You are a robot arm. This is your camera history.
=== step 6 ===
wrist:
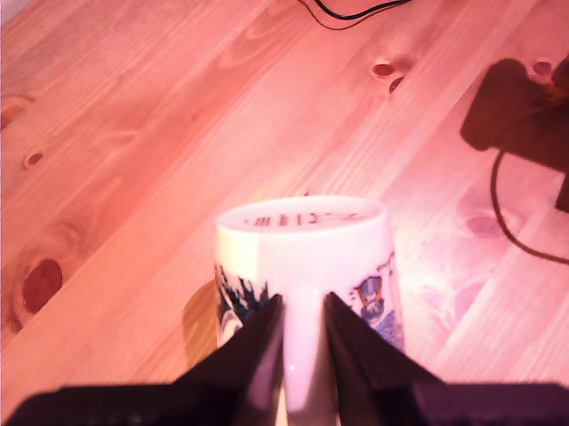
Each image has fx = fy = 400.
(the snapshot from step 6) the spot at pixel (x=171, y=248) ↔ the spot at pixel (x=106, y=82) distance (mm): 159
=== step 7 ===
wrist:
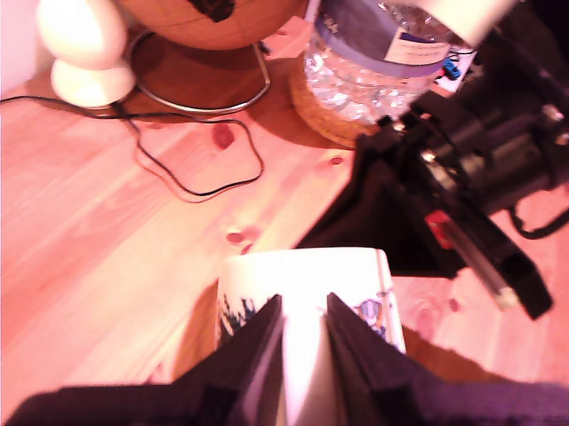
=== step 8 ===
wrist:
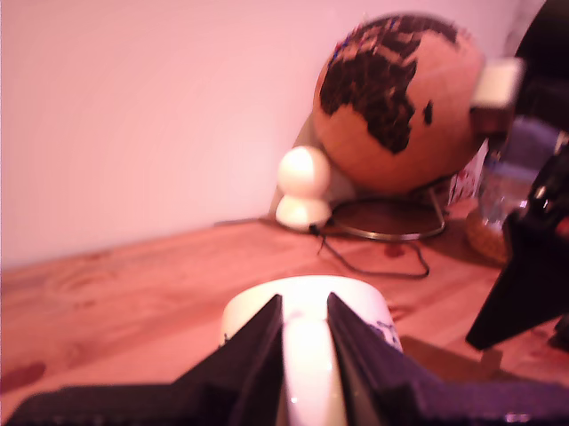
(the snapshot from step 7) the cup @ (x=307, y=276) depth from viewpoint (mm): 135
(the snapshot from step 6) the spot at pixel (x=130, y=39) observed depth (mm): 351
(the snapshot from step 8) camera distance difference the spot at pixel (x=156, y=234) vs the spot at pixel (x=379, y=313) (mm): 417
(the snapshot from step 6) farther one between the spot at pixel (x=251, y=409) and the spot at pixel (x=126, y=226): spot at pixel (x=126, y=226)
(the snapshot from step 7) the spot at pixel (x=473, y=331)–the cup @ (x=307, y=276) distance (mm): 302
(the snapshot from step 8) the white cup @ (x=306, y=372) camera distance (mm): 104
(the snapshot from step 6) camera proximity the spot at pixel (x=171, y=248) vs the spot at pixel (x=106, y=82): spot at pixel (x=171, y=248)
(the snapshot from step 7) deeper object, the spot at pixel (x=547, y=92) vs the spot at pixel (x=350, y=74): spot at pixel (x=350, y=74)
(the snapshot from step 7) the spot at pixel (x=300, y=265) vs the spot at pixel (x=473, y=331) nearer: spot at pixel (x=300, y=265)
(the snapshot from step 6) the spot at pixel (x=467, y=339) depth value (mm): 271
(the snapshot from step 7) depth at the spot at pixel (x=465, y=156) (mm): 165
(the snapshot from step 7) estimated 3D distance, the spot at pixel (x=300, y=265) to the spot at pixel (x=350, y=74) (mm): 342
